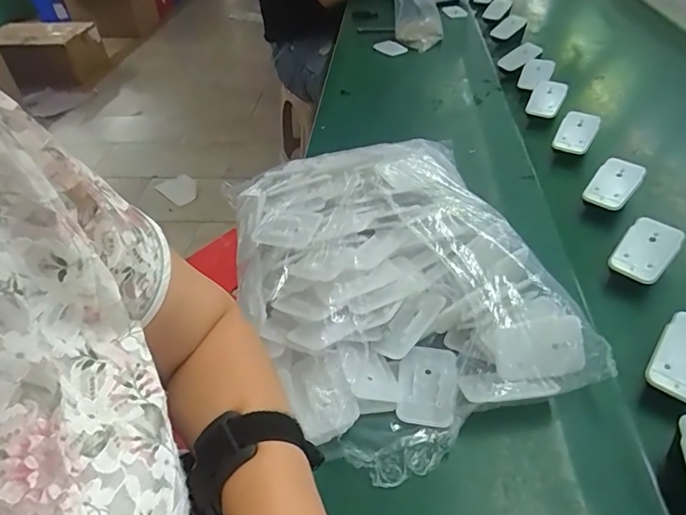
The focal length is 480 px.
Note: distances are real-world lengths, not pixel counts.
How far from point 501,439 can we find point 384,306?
12.9 centimetres

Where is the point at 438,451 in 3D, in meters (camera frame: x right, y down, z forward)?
(0.068, 0.137, 0.342)

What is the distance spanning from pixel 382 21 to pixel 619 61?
0.458 meters

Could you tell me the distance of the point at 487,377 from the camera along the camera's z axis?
368 millimetres

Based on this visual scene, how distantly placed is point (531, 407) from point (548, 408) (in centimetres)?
1.2

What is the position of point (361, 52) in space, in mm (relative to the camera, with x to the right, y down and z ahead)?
(36, -407, 959)

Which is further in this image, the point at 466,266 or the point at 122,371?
the point at 466,266

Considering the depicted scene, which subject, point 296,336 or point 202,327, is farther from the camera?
point 296,336

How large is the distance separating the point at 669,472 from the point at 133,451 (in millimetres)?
347

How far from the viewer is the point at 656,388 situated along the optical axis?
35.4 centimetres

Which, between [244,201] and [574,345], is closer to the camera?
[574,345]

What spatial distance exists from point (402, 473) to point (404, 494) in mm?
14

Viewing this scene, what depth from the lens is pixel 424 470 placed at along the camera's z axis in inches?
13.21

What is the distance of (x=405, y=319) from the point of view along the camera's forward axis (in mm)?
404

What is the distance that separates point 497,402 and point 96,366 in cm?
26.6

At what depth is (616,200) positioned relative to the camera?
49.5 centimetres

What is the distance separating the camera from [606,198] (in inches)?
19.66

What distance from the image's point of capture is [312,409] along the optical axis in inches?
13.71

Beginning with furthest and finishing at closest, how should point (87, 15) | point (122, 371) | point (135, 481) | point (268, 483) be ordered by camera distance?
1. point (87, 15)
2. point (268, 483)
3. point (122, 371)
4. point (135, 481)

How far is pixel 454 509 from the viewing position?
315mm

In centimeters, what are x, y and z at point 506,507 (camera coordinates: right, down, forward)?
(10.6, 16.1, 31.3)

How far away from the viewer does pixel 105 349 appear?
0.688ft

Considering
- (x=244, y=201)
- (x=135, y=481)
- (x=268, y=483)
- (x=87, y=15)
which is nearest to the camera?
(x=135, y=481)
